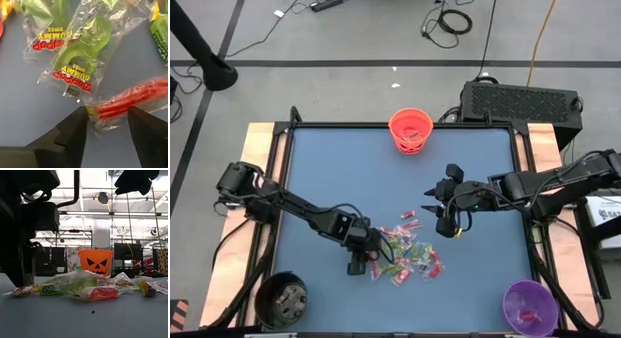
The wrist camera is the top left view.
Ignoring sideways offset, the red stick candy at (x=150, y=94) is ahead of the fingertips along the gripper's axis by 0.8 cm.
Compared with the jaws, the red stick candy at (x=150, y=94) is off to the right.
